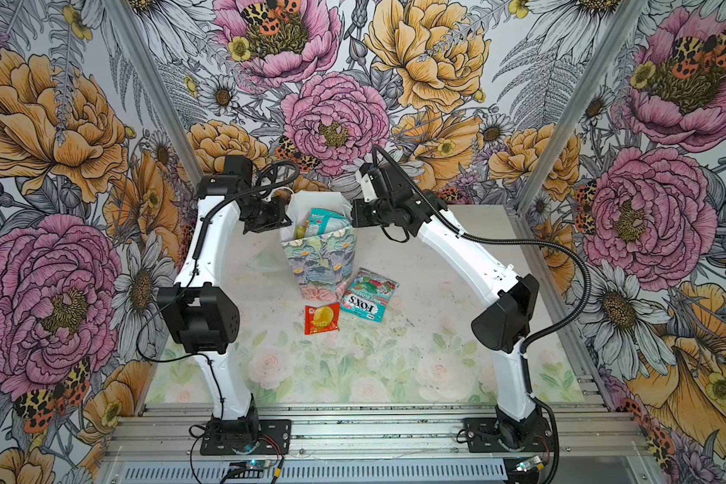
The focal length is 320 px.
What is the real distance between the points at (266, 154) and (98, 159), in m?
0.479
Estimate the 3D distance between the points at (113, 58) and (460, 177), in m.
1.059
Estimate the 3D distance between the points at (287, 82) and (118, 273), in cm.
66.1
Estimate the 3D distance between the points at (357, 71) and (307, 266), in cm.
55.5
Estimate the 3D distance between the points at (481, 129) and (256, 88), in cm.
69.8
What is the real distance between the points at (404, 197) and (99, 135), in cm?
68.4
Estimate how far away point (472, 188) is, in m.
1.224
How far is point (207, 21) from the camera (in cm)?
80.4
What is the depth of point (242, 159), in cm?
69.3
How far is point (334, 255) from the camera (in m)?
0.834
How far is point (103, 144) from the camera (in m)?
0.732
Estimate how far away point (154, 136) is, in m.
0.925
